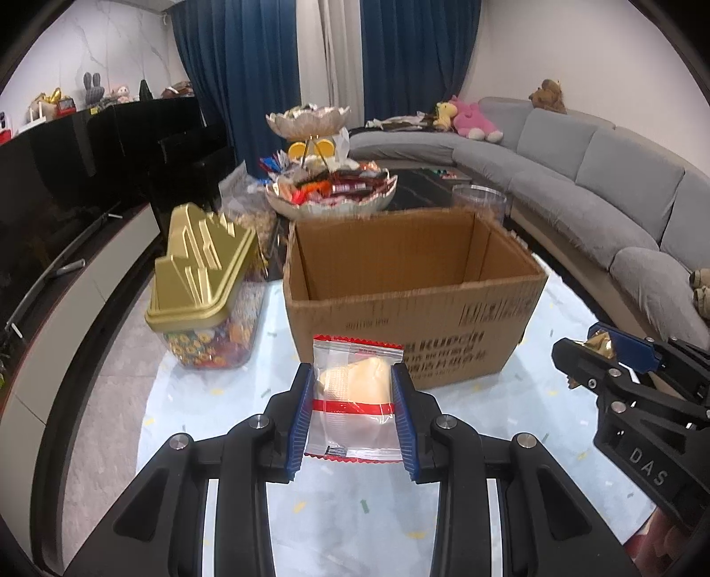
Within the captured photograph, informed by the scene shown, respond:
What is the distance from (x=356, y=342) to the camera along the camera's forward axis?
0.424ft

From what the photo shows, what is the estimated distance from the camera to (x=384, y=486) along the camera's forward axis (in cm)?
21.5

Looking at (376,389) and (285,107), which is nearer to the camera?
(376,389)

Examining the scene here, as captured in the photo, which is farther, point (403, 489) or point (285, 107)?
point (285, 107)

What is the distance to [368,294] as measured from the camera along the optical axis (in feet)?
1.221

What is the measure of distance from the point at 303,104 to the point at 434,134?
1.183 meters

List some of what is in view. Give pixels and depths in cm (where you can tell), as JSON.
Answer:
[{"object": "open cardboard box", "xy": [412, 319], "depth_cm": 20.8}, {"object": "pale speckled tablecloth", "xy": [222, 399], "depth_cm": 29.3}, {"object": "clear candy jar", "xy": [213, 328]}, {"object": "gold lid", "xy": [199, 265], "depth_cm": 28.8}, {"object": "clear snack packet", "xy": [355, 390]}]

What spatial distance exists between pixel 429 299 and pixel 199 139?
217.9 centimetres

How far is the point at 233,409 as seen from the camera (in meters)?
0.284

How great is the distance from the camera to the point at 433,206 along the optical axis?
706mm

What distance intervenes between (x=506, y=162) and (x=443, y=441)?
1.650 m

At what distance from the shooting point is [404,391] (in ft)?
0.307

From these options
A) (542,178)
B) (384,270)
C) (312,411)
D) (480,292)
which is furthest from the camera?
(542,178)

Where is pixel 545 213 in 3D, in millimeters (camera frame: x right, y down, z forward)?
(825, -374, 904)

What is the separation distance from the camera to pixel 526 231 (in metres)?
1.129

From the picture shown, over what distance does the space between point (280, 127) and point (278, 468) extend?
603 millimetres

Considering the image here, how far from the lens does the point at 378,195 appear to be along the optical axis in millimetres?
464

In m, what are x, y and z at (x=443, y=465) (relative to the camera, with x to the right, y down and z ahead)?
(0.024, 0.044, 0.061)
